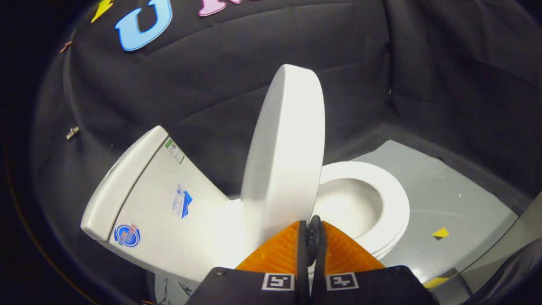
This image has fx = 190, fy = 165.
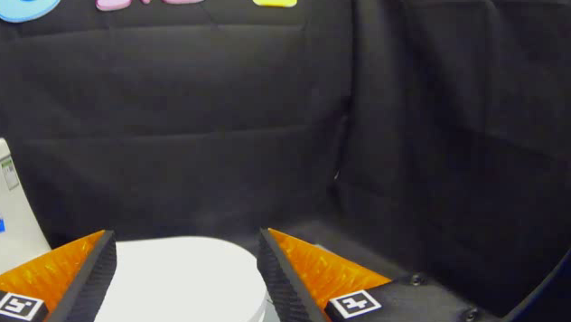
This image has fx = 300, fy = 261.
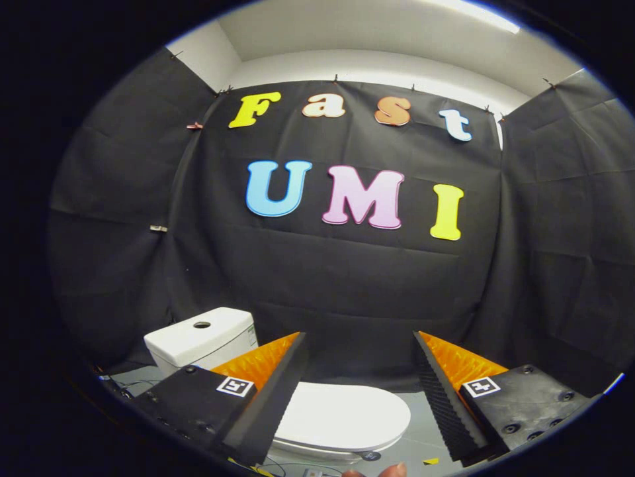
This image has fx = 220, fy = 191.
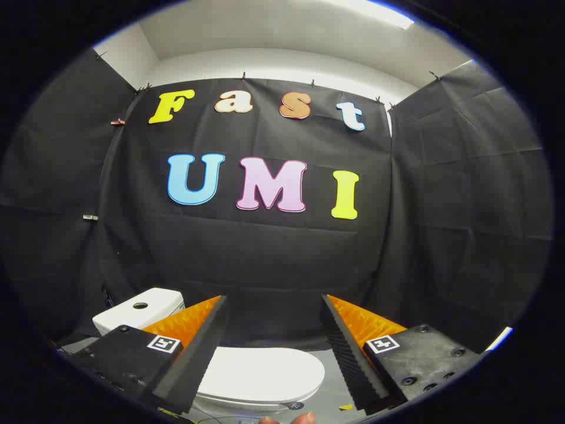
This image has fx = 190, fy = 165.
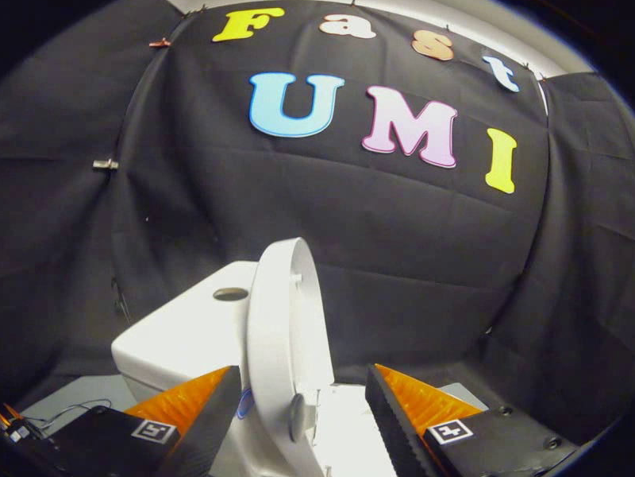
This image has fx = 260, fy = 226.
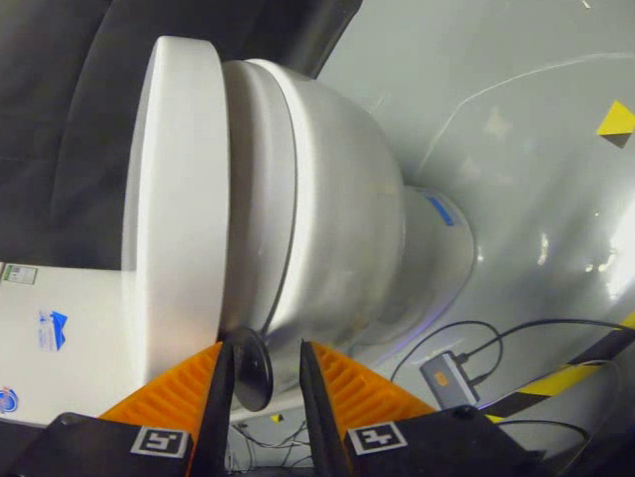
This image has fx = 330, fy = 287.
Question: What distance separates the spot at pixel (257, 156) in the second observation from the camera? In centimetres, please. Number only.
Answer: 100.3

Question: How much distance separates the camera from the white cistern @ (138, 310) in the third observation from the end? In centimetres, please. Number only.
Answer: 35.4

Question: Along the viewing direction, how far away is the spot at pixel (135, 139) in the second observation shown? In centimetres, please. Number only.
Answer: 82.1

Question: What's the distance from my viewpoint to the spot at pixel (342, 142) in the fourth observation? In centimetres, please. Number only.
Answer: 106.6

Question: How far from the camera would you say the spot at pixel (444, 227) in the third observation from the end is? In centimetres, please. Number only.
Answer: 68.1

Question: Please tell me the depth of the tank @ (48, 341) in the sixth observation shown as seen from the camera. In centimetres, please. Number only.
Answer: 31.4

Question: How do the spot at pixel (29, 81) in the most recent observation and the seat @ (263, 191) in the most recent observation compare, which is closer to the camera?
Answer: seat @ (263, 191) in the most recent observation

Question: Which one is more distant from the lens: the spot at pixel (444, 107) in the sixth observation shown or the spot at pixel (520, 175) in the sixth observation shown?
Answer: spot at pixel (444, 107) in the sixth observation shown

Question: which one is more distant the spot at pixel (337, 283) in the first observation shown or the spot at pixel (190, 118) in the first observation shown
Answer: spot at pixel (190, 118) in the first observation shown

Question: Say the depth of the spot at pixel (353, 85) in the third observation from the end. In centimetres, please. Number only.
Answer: 113.3

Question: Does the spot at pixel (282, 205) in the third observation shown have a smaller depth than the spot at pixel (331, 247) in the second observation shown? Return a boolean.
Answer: True

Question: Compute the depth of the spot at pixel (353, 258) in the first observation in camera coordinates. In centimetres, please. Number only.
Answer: 8.2

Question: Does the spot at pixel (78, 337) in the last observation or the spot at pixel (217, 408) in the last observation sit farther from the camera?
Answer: spot at pixel (78, 337) in the last observation

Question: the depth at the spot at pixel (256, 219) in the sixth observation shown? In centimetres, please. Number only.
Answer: 13.4

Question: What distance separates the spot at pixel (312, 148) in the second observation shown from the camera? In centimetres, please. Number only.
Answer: 108.8

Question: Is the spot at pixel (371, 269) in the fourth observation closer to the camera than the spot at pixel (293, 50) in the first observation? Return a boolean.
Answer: False

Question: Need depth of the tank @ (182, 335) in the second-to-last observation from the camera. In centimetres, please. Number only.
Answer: 20.3

